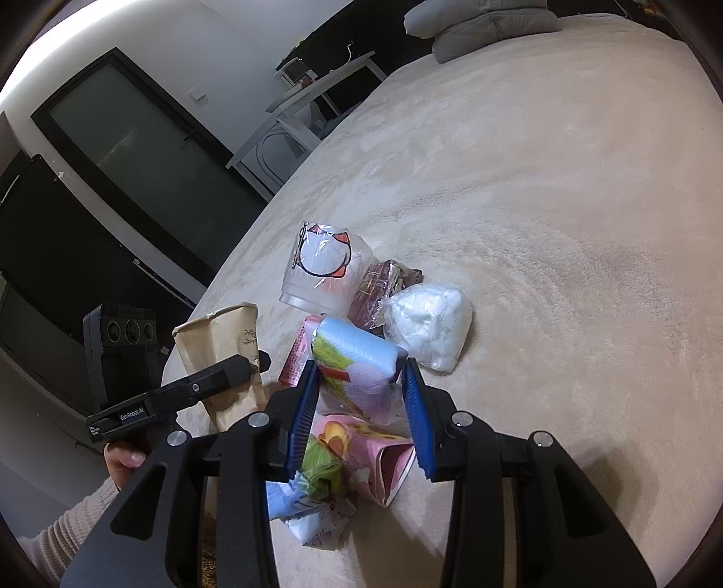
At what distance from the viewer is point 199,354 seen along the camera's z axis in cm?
16.9

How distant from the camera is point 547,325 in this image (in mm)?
124

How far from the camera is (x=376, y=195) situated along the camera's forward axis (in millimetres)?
334

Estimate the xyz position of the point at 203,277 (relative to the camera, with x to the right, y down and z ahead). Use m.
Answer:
(-0.826, -0.122, 1.323)

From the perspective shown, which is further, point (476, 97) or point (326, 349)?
point (476, 97)

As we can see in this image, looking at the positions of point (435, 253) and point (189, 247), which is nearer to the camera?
point (435, 253)

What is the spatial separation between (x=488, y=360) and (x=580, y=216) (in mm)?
118

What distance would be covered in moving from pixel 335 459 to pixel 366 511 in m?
0.043

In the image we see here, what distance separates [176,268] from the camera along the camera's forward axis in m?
1.198

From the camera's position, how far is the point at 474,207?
21.1cm

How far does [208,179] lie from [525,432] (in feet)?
5.537

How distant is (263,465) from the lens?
6.2 cm

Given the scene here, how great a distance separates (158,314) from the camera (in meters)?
1.038

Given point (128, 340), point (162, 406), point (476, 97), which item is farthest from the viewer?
point (476, 97)

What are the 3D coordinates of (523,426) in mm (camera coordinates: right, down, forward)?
(79, 60, 105)

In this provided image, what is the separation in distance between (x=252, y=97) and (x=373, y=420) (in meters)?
2.058

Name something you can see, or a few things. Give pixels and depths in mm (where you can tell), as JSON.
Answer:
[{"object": "dark red wrapper", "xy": [380, 290], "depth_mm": 202}, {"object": "clear plastic cup", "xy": [321, 267]}, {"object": "beige blanket", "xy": [565, 226], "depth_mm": 142}, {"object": "pink carton", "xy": [375, 452], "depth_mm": 117}, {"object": "white side table", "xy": [330, 80], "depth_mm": 1014}]

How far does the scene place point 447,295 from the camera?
147 millimetres
